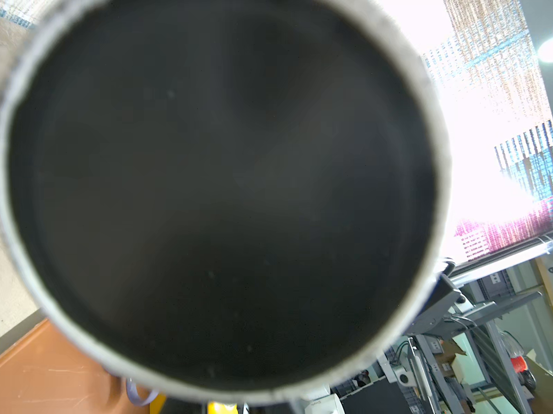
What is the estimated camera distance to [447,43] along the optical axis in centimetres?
64.0

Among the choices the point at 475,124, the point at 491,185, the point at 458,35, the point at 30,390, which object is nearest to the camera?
the point at 30,390

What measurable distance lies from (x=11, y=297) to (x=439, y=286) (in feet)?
1.83

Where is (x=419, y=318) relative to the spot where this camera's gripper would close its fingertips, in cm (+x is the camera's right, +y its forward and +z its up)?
(23.9, 32.3, -11.9)

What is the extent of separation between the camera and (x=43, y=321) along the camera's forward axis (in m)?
0.21

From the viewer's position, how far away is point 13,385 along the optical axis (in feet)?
0.58

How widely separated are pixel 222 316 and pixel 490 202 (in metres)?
0.94

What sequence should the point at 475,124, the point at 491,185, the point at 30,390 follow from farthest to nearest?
1. the point at 491,185
2. the point at 475,124
3. the point at 30,390

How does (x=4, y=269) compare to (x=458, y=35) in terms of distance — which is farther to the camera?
(x=458, y=35)

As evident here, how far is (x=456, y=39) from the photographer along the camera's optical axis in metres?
0.64

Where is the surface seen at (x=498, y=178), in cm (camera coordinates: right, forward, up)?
(60.7, 75.0, 7.7)

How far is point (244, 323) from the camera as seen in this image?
0.08m

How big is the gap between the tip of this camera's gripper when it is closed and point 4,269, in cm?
28.6

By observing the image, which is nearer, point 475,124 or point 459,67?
point 459,67

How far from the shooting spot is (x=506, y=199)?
774 millimetres

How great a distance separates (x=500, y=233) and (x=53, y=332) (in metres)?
1.07

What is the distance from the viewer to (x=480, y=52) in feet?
2.13

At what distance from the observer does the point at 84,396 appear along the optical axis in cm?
22.7

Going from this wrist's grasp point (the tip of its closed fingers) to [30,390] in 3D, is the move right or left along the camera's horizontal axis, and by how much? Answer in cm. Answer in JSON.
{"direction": "left", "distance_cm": 21.3}

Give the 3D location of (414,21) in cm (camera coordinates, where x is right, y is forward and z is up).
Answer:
(33.5, 62.3, 43.3)

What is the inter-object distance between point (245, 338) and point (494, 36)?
887 mm

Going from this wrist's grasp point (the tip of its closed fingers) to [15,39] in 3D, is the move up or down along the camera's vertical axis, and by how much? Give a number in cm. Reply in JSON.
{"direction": "up", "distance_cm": 31.1}

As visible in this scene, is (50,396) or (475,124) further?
(475,124)

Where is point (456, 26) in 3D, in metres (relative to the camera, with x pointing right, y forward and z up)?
(0.432, 0.631, 0.415)

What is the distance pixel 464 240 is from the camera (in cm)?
81.1

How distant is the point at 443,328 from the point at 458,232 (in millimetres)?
273

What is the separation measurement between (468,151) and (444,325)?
1.455ft
